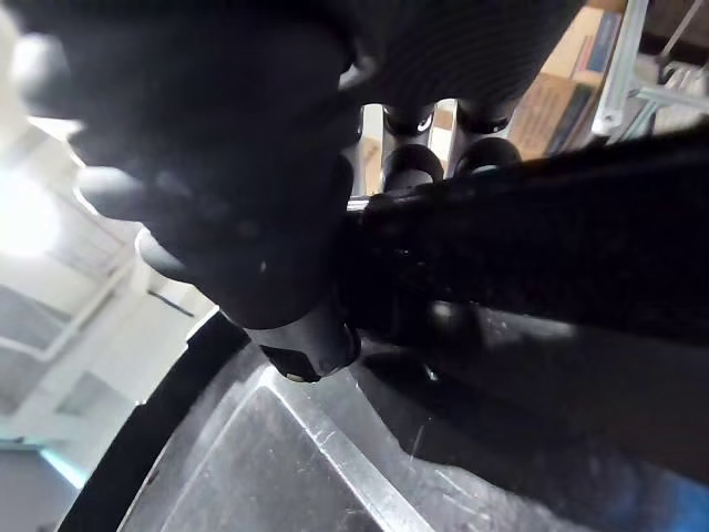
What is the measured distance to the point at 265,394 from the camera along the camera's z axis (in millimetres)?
147

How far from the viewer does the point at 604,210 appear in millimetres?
50

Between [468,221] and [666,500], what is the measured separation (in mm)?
72

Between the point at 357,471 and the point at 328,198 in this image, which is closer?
the point at 328,198

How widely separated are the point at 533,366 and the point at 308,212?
0.246 feet

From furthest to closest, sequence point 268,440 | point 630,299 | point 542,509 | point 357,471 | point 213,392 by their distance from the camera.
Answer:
1. point 213,392
2. point 268,440
3. point 357,471
4. point 542,509
5. point 630,299

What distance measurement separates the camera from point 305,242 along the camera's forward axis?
68 mm

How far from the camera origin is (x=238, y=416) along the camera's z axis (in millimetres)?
151

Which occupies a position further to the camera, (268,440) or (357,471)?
(268,440)

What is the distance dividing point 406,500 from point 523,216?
0.084 m

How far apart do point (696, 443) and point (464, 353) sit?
0.171 ft

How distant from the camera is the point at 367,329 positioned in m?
0.102

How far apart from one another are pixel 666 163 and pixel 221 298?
0.078m

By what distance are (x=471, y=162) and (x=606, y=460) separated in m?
0.094

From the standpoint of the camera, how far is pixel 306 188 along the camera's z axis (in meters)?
0.060

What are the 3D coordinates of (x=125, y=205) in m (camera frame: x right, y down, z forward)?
(-0.037, -0.012, 0.056)

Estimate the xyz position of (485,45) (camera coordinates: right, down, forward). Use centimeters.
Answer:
(2.7, -4.5, 6.5)

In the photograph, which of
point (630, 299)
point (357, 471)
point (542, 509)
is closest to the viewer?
point (630, 299)

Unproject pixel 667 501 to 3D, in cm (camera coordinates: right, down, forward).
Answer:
(6.7, 4.7, 6.7)

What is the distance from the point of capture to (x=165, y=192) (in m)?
0.053

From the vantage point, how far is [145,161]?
0.050 metres

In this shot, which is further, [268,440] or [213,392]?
[213,392]

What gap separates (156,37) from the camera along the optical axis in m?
0.039
